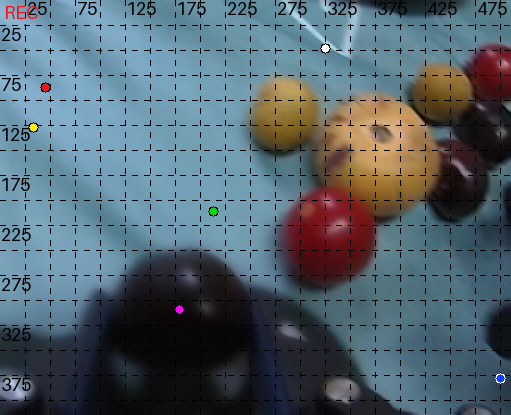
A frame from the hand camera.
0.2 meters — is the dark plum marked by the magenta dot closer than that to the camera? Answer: Yes
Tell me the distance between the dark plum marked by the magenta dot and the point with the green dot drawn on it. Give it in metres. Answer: 0.057
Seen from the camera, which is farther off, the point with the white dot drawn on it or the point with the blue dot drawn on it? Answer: point with the white dot drawn on it
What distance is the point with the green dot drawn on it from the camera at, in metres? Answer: 0.154
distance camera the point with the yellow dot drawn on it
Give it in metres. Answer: 0.151
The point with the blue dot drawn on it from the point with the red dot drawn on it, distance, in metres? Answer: 0.207
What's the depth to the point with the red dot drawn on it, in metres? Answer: 0.160
